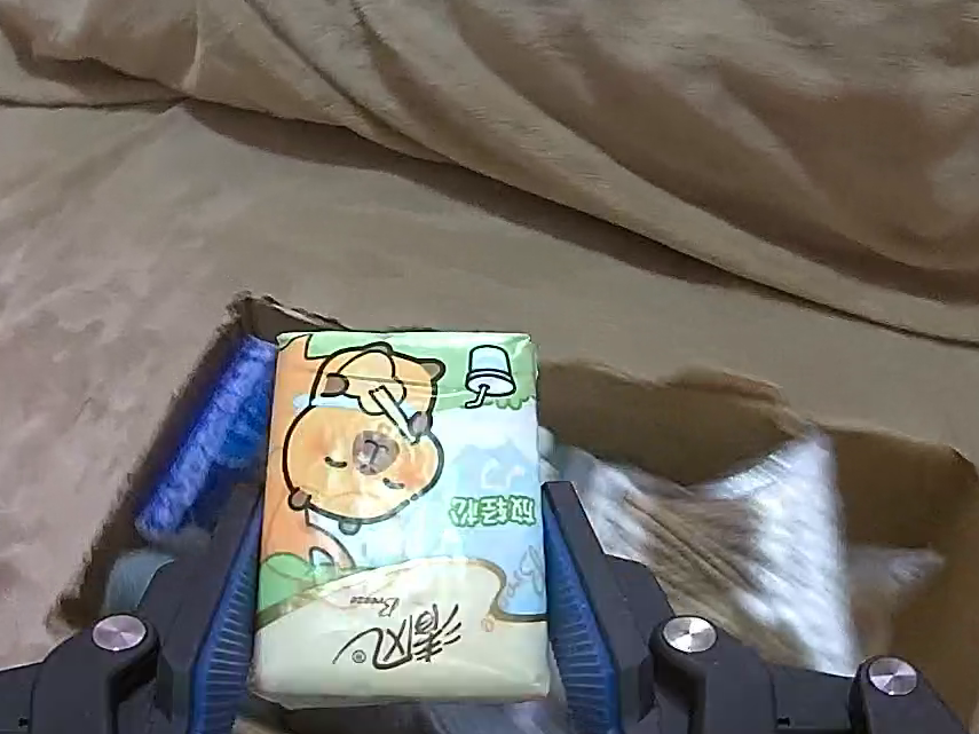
[request] Would pulling the tissue pack toward the blue packet @ (x=213, y=447) mean dragging it to the right in the image?
[reply] no
[request] Which direction, right or left as seen in the image, should the blue packet @ (x=213, y=447) be nudged to get it closer to the tissue pack?
[reply] right
[request] Suppose both were swapped for identical balls at the same spots. Which ball would appear tinier, the blue packet @ (x=213, y=447) or the tissue pack?
[reply] the blue packet
[request] If the two were slid sideways, each keeping its distance from the camera, until they overlapped in the picture, which of the blue packet @ (x=213, y=447) or the tissue pack would be on top?
[reply] the tissue pack
